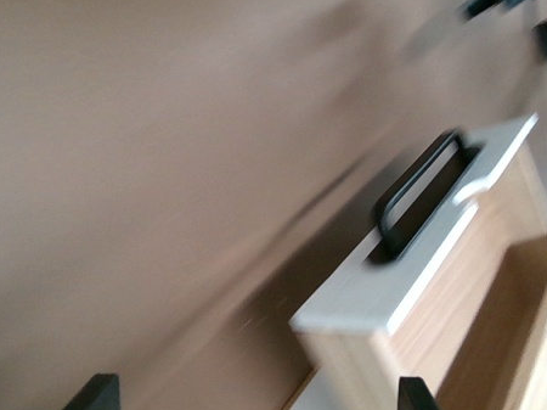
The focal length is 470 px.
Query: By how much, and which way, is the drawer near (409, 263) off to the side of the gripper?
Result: 9.2 cm to the right
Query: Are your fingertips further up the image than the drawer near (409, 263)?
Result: no
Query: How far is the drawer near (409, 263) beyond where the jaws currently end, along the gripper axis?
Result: approximately 16.5 cm
